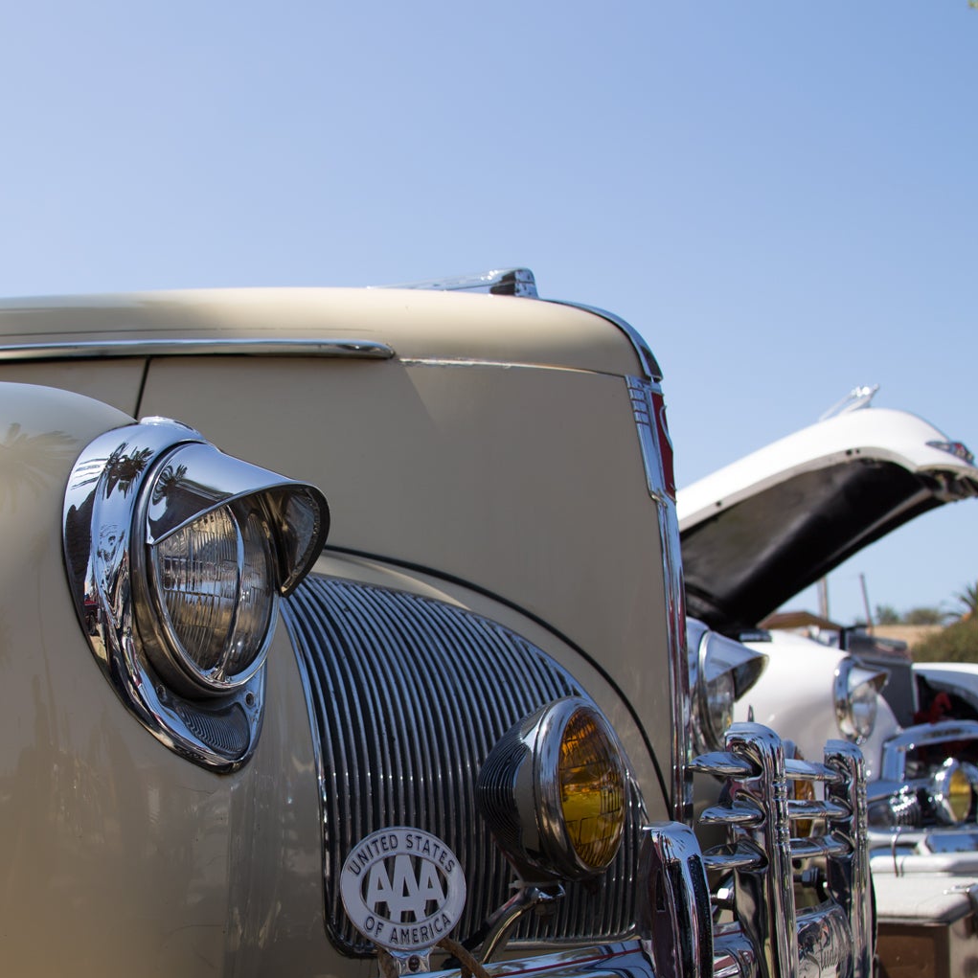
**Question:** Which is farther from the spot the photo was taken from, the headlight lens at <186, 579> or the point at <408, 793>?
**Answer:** The point at <408, 793> is the more distant one.

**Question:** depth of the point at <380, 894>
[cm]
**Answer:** Looks like 153.1 centimetres.

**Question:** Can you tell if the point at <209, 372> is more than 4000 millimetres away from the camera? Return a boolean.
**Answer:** false

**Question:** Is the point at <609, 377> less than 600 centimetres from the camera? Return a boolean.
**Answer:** true

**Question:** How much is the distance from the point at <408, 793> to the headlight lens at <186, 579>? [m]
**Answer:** That's roughly 0.379 metres.

